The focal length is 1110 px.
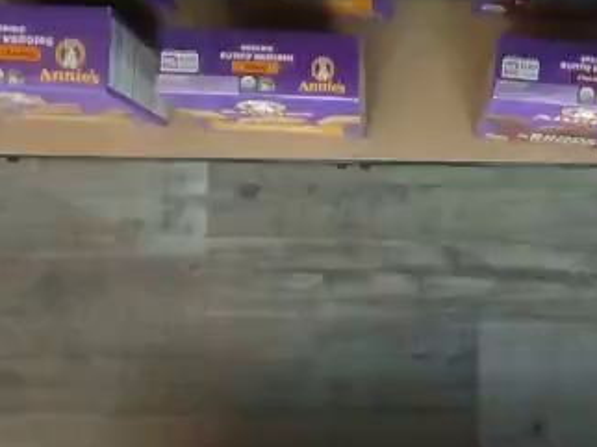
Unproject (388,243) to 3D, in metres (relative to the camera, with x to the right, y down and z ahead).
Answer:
(0.082, 0.019, 1.018)

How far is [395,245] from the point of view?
1017mm

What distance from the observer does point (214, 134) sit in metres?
0.965

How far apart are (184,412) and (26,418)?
0.139 meters

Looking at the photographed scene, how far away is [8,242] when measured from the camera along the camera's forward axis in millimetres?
1052

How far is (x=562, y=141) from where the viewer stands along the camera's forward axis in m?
0.904

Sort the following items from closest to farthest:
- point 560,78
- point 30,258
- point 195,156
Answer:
point 560,78 < point 195,156 < point 30,258

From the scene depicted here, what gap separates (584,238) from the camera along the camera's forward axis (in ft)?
3.282

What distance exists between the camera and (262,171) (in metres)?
1.032

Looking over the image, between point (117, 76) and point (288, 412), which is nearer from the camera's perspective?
point (117, 76)

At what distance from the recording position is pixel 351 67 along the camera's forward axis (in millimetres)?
754

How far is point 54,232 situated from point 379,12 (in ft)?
1.189

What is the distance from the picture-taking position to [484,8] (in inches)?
36.20

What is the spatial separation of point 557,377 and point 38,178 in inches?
19.85

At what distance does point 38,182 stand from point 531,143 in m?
0.448

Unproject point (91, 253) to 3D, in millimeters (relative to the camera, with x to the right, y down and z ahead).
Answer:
(-185, 26, 1045)

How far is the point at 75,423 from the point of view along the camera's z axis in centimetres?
103.9

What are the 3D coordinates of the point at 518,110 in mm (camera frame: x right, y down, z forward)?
(156, -80, 783)

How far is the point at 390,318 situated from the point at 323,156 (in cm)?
16.4

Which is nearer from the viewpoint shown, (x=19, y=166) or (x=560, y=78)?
(x=560, y=78)

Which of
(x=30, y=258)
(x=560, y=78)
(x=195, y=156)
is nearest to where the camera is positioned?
(x=560, y=78)

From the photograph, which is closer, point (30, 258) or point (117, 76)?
point (117, 76)

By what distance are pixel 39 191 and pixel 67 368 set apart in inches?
6.32
